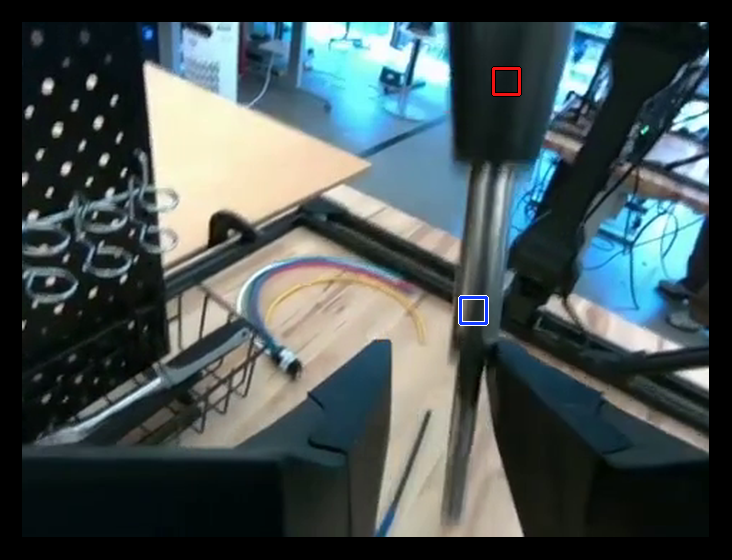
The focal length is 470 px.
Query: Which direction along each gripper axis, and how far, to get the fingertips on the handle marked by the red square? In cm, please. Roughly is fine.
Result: right: 1 centimetre, up: 6 centimetres, back: 1 centimetre
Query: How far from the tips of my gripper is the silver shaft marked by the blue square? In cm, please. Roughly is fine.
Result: 2 centimetres
